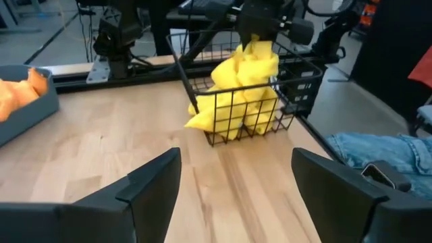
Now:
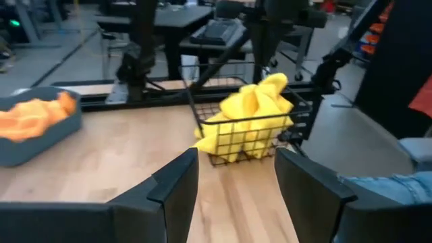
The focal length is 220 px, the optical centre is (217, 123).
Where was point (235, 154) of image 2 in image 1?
[236, 130]
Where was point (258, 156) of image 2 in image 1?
[261, 131]
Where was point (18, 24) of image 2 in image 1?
out of view
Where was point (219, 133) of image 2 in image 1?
[215, 106]
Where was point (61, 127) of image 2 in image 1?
[31, 110]
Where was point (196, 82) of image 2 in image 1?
[186, 53]
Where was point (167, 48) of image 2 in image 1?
[153, 24]
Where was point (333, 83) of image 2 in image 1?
[338, 51]
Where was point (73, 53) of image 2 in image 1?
[56, 38]
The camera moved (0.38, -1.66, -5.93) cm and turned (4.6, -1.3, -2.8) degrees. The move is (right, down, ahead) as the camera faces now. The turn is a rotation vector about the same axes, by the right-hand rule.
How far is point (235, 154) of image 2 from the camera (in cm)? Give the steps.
Match in image 1: (236, 130)
Lens distortion: small
Corrected for the turn = (236, 130) rotated by (-4.6, 1.3, 2.8) degrees = (240, 149)
Disparity in x = 240 - 235 = 5 px, too small to triangulate
Estimated depth: about 44.4 cm
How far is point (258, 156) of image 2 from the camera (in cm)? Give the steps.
Match in image 1: (261, 131)
Lens distortion: small
Corrected for the turn = (261, 131) rotated by (-4.6, 1.3, 2.8) degrees = (266, 151)
Disparity in x = 266 - 258 = 8 px, too small to triangulate
Estimated depth: about 46.2 cm
